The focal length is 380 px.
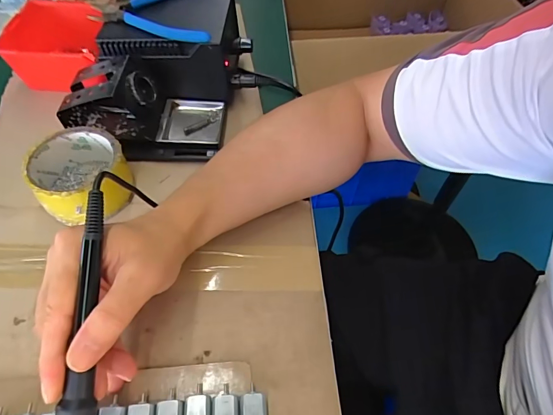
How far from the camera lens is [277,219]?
1.253ft

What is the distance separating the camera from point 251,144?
348 millimetres

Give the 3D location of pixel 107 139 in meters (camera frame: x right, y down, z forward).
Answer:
(-0.164, -0.066, 0.373)

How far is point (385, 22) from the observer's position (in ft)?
3.809

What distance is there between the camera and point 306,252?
0.361 meters

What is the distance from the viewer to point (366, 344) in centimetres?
48.6

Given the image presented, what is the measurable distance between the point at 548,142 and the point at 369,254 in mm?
337

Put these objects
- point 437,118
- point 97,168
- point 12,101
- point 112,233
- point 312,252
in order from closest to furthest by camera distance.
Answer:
1. point 112,233
2. point 437,118
3. point 312,252
4. point 97,168
5. point 12,101

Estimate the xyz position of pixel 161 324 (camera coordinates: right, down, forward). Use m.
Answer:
(-0.096, 0.097, 0.315)

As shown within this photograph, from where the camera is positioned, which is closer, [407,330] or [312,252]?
[312,252]

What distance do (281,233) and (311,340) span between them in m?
0.107

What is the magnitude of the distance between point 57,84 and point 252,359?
1.305 feet

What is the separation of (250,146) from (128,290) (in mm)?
167

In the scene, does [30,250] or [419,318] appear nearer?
[30,250]

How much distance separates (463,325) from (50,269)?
1.481ft

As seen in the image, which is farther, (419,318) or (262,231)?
(419,318)

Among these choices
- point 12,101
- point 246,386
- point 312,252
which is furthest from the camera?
point 12,101

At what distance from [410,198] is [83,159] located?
109.8 centimetres

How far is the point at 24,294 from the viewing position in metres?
0.324

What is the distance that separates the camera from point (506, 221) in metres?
1.066

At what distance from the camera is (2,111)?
44.8cm

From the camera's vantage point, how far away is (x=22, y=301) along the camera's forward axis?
321 millimetres

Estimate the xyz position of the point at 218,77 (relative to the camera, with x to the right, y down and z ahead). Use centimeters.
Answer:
(-6.7, -14.9, 44.4)
